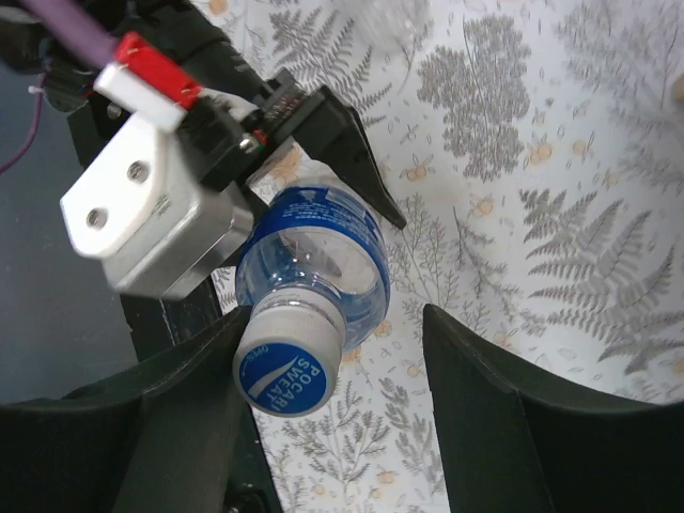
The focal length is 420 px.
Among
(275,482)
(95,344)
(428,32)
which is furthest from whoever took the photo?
(95,344)

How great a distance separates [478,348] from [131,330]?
0.456 metres

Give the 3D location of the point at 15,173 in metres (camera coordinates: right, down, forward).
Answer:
(-0.417, -0.112, 0.529)

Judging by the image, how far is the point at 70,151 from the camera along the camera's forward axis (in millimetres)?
496

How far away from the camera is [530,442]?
0.208ft

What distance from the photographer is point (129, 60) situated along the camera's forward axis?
0.090 meters

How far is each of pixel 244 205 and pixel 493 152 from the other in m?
0.265

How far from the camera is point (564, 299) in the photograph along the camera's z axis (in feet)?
1.045

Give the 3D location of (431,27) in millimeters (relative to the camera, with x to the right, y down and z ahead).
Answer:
(75, -196, 349)

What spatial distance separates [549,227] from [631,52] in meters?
0.136

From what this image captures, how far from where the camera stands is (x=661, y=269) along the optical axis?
297 mm

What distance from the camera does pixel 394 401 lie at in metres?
0.365

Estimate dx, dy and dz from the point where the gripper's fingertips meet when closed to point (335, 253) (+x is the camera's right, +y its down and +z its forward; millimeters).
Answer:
(-1, -22, 13)

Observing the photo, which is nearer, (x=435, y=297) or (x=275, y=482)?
(x=435, y=297)

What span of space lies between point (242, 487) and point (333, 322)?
0.378m

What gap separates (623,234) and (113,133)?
50.4 centimetres

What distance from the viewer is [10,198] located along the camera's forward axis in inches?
21.02

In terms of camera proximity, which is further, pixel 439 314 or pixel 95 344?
pixel 95 344

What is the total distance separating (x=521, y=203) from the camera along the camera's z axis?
1.076ft

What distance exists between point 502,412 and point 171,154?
0.103 meters

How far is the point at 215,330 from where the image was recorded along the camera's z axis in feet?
0.377

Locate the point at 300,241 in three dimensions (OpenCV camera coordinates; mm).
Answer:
(-16, -8, 166)

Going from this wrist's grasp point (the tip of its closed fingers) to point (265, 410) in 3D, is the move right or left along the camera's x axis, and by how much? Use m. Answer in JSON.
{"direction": "left", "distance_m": 0.021}

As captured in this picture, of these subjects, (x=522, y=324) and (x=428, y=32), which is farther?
(x=428, y=32)

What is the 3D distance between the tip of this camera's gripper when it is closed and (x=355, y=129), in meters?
0.075

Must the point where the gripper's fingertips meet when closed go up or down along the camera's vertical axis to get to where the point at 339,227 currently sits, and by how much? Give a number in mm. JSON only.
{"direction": "up", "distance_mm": 33}

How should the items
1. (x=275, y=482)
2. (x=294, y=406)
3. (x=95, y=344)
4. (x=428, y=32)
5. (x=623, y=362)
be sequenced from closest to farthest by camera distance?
(x=294, y=406) < (x=623, y=362) < (x=428, y=32) < (x=275, y=482) < (x=95, y=344)
